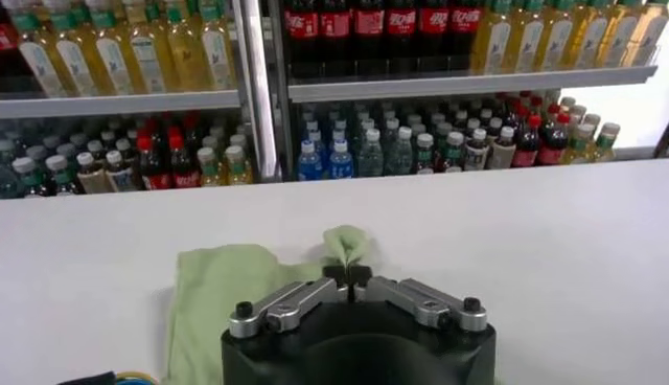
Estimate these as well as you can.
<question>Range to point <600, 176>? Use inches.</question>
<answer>12.0 in</answer>
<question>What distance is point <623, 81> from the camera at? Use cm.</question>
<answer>82.6 cm</answer>
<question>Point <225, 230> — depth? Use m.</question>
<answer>0.247 m</answer>
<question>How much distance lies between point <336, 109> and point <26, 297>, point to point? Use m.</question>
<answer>0.907 m</answer>
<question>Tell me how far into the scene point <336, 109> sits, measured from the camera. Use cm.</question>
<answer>103.2 cm</answer>
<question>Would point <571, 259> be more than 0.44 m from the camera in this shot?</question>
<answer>no</answer>
